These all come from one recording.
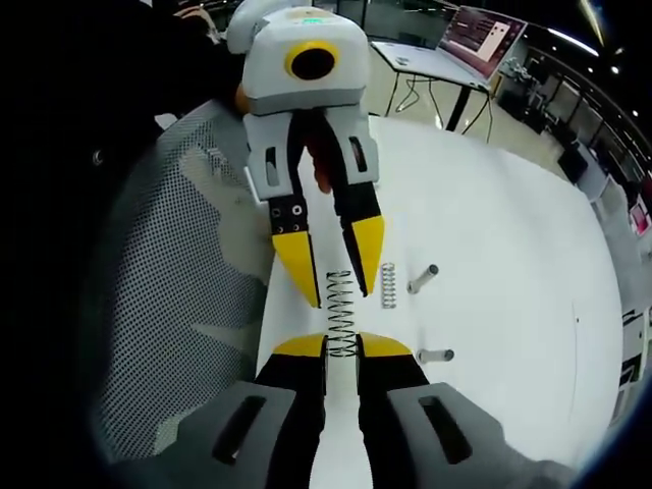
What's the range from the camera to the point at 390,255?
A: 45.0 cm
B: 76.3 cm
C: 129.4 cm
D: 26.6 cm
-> D
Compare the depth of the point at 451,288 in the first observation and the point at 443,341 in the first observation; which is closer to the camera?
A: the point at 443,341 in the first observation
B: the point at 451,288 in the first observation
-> A
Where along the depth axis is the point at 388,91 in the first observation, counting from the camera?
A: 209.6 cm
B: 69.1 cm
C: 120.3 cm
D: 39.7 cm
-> A
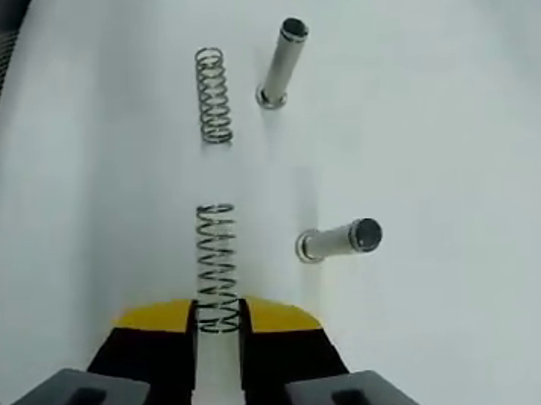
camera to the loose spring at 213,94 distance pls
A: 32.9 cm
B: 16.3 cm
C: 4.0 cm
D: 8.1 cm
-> B
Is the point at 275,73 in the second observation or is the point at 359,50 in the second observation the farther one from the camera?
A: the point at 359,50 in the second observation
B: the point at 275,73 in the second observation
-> A
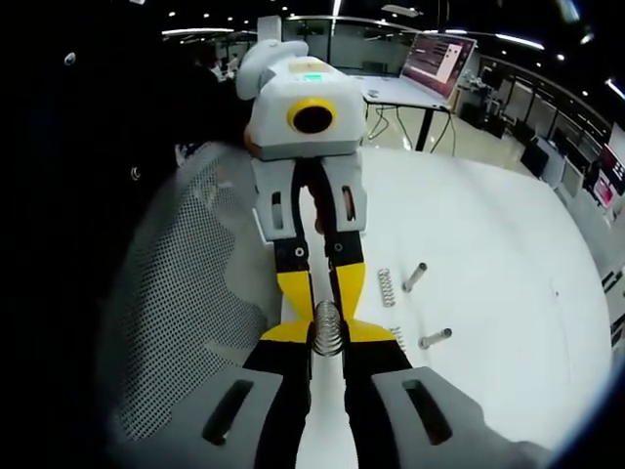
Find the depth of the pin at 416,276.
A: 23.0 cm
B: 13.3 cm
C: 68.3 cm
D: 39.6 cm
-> A
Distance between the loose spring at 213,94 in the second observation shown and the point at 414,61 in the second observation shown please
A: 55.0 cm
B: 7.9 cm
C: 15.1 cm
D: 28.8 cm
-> C
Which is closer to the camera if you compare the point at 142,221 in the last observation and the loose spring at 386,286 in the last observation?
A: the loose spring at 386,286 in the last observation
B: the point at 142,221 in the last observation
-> B
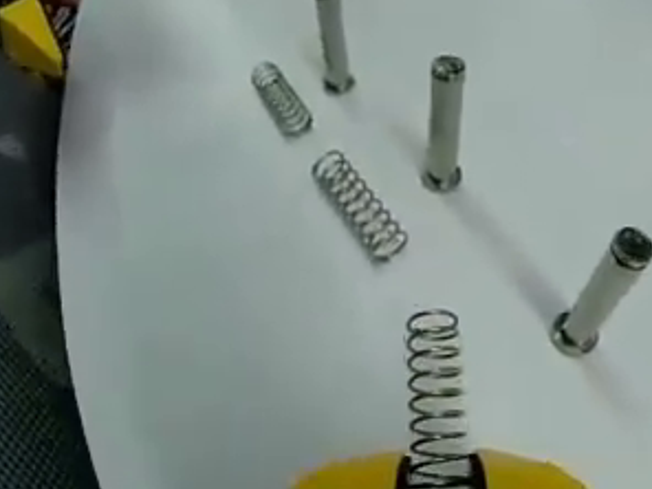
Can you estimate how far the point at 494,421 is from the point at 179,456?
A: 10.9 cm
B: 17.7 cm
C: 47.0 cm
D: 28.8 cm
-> A
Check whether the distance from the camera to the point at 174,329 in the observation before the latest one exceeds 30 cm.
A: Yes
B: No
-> B
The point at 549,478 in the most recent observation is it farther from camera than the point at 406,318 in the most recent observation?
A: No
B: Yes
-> A
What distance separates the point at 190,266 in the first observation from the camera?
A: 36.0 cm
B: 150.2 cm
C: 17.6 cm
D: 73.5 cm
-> C
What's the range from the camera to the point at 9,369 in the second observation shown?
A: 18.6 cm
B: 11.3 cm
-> B
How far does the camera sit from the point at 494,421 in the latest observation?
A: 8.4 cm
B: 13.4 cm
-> B
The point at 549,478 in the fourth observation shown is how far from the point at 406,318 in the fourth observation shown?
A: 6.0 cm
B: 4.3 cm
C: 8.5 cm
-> C
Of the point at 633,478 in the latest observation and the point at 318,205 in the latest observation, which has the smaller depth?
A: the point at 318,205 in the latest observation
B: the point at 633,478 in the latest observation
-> B
